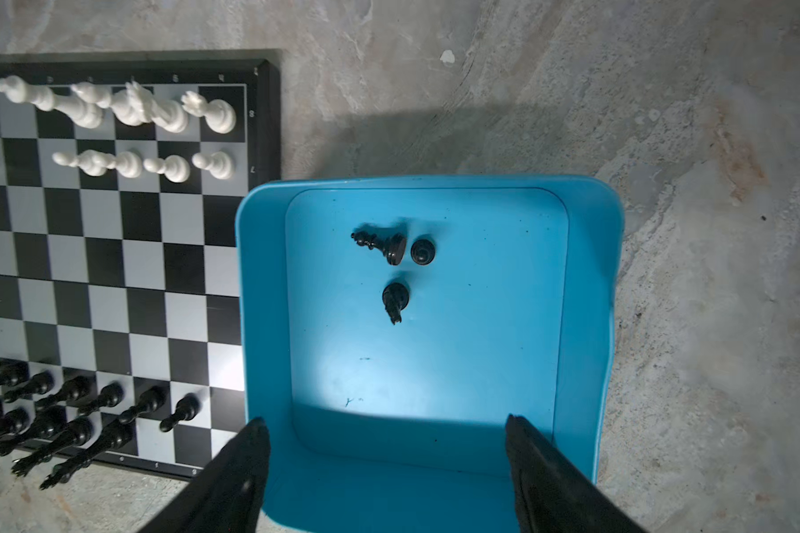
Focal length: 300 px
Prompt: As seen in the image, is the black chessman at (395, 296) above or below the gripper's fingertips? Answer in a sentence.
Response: In the image, the black chessman at (395, 296) is above the gripper's fingertips.

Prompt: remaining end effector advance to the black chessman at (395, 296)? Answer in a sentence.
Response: The remaining forward travel before the fingers are even with the black chessman at (395, 296) is 9.4 cm.

